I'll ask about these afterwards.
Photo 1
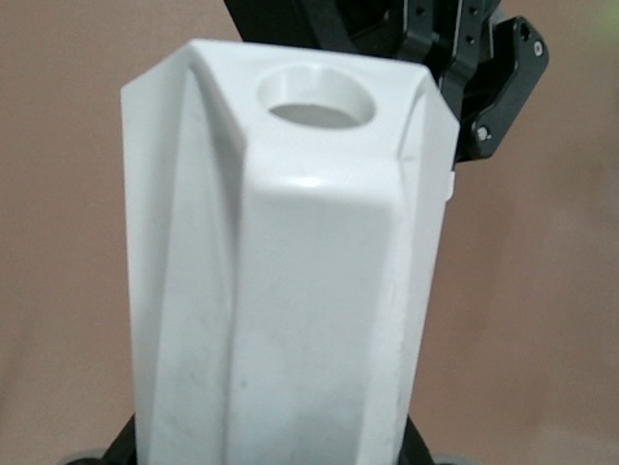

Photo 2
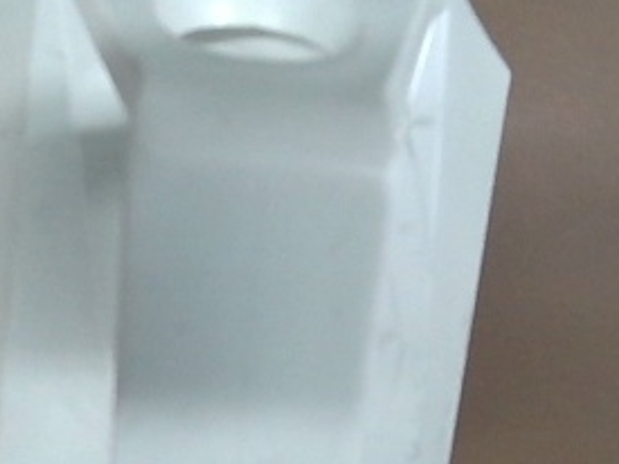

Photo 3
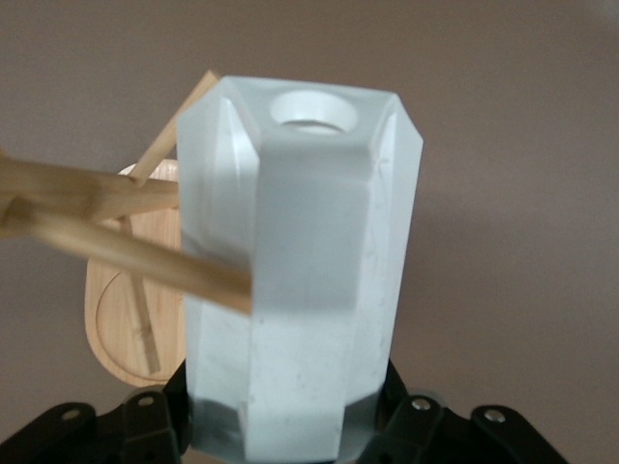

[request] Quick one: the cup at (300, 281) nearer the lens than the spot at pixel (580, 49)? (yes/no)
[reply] yes
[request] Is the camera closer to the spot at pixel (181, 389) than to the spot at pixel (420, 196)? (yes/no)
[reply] yes
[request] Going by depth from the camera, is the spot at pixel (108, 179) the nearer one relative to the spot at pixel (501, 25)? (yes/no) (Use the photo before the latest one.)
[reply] yes
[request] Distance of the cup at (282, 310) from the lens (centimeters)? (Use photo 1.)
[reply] 9.6 centimeters
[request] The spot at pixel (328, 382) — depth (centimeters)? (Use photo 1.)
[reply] 10.2 centimeters
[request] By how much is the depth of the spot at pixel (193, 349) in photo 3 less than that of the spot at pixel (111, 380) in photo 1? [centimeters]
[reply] 39.4 centimeters
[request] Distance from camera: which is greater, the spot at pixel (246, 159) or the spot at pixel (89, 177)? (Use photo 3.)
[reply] the spot at pixel (89, 177)
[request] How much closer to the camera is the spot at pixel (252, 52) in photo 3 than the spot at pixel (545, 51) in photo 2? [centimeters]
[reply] 7.7 centimeters
